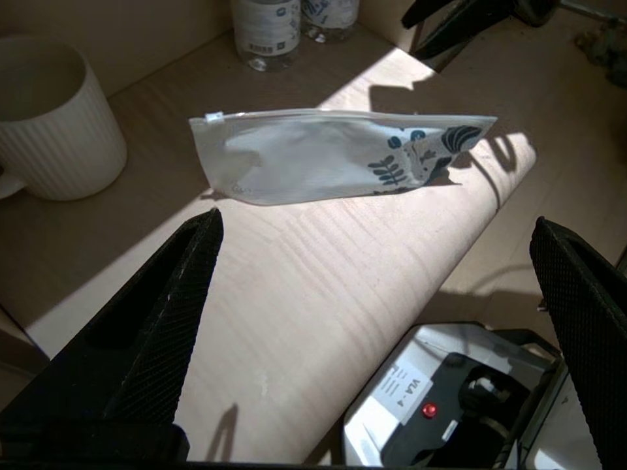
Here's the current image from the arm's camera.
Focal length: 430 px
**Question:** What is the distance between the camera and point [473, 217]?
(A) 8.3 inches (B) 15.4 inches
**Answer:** B

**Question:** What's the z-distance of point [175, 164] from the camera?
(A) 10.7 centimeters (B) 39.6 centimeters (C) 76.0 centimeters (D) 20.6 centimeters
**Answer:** B

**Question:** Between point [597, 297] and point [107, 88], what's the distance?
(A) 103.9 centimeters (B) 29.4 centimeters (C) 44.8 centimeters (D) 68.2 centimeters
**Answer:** C

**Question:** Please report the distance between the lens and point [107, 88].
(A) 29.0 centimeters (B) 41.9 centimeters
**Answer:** B

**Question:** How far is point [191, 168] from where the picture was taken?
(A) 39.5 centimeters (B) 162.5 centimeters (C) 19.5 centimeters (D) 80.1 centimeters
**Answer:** A

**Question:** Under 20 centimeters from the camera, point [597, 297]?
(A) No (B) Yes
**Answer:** B

